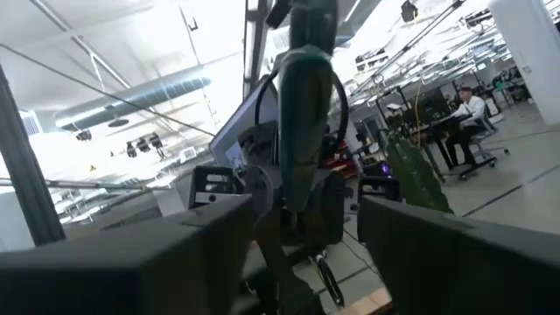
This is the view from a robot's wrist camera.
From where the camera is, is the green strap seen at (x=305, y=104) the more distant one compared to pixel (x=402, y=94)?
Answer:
no
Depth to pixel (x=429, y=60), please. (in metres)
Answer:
4.979 m or so.
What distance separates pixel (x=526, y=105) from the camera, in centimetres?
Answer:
Somewhere near 501.7 cm.
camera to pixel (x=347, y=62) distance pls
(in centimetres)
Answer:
497.9 cm, roughly.
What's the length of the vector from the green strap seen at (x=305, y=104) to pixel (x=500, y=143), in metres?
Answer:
5.960 m or so.
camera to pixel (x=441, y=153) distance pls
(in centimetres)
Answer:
It's 458.5 cm away.
